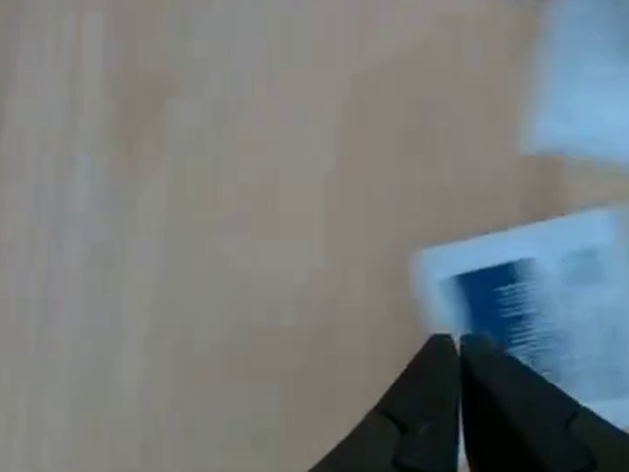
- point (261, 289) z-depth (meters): 0.145
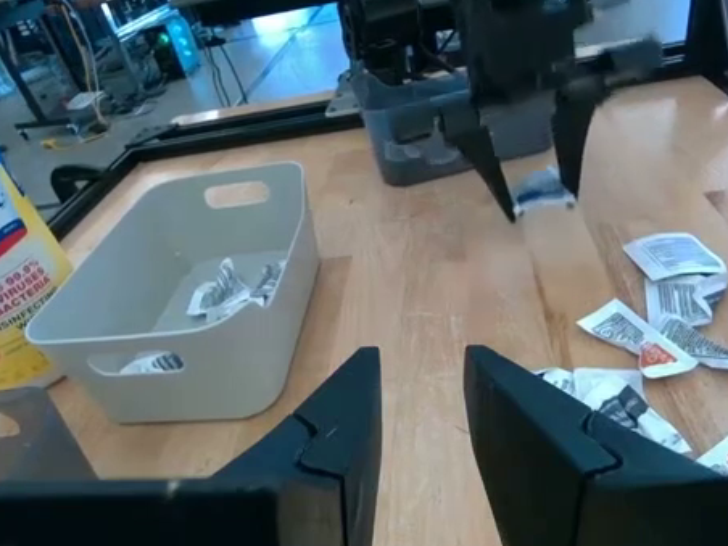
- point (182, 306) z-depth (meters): 0.423
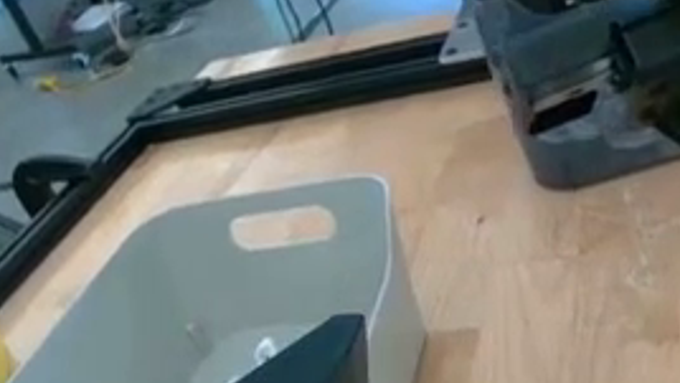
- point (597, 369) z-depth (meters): 0.338
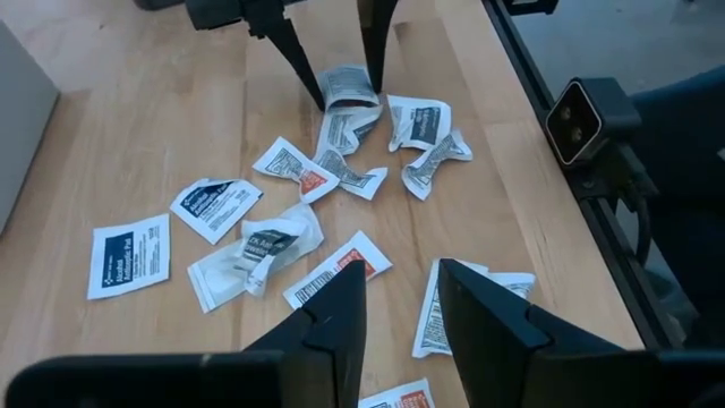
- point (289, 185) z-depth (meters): 0.263
